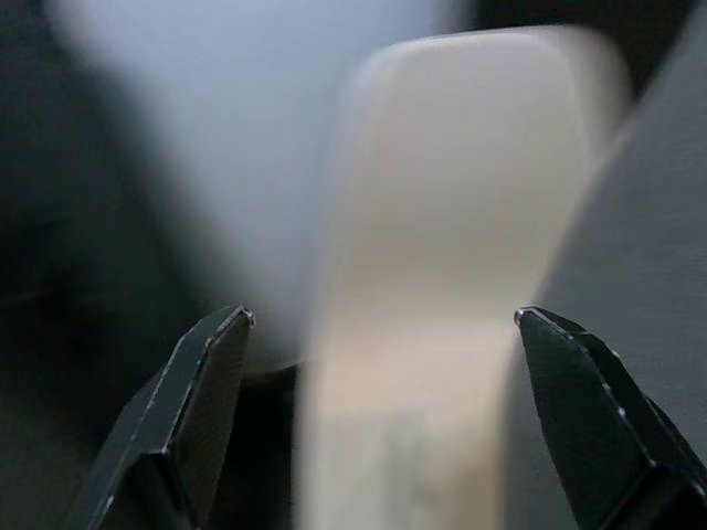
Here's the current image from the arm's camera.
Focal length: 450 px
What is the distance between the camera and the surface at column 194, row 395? It's 7.4 cm away.
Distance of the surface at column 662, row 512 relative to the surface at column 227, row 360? Just about 7.8 cm.
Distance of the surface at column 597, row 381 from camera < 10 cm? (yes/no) Yes.
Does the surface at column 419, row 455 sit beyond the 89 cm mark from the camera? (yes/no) No.
